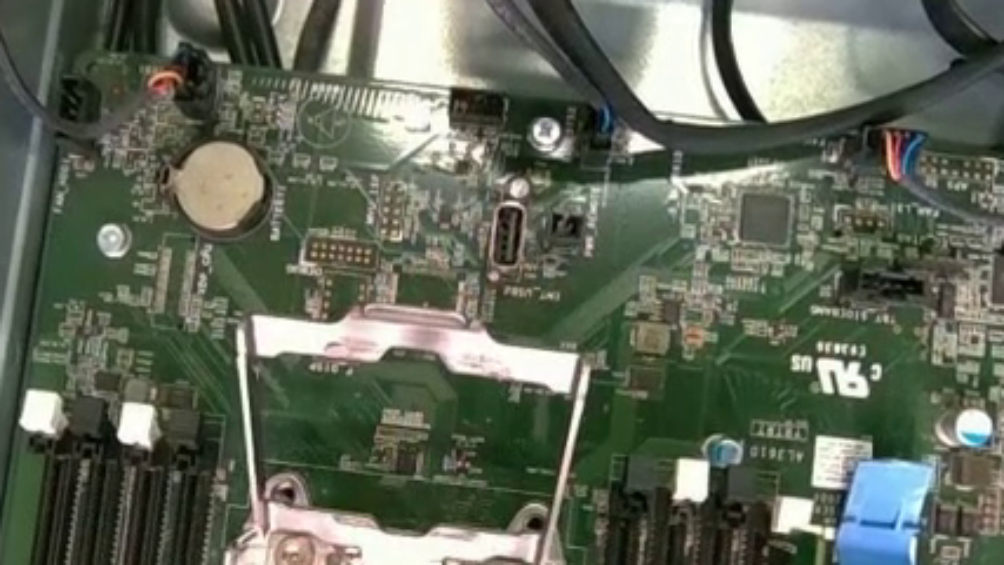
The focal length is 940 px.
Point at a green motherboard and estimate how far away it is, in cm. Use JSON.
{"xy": [765, 370], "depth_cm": 20.8}
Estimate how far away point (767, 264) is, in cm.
21.0
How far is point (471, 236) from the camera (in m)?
0.21
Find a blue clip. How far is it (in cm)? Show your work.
Location: (887, 528)
Opposite edges: (839, 525), (919, 536)
Size in the image = √((919 − 839)² + (536 − 525)²) = 81 px
Real size ≈ 1.7 cm
Depth = focal length × real size ÷ size in the image = 940 × 1.7 ÷ 81 = 19.7 cm
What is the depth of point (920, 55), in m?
0.23
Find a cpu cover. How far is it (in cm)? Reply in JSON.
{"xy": [415, 342], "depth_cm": 20.6}
